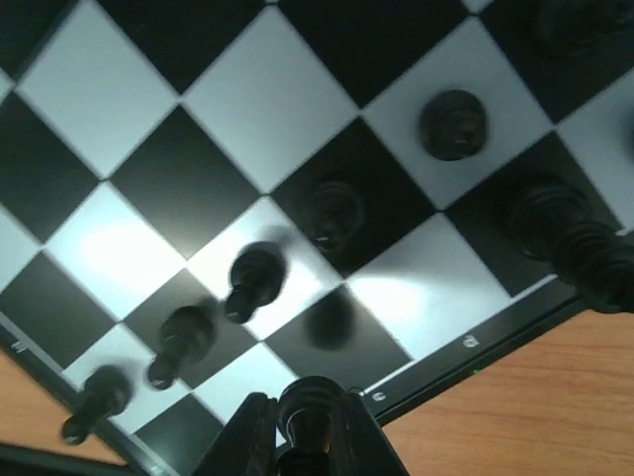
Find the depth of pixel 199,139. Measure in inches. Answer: ~4.7 inches
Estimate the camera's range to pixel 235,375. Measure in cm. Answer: ~14.5 centimetres
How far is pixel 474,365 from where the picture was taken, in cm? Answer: ~13.5 centimetres
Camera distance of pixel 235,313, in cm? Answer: ~10.9 centimetres
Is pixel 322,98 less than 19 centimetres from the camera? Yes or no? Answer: Yes
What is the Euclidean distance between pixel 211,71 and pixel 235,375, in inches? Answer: ~3.5 inches
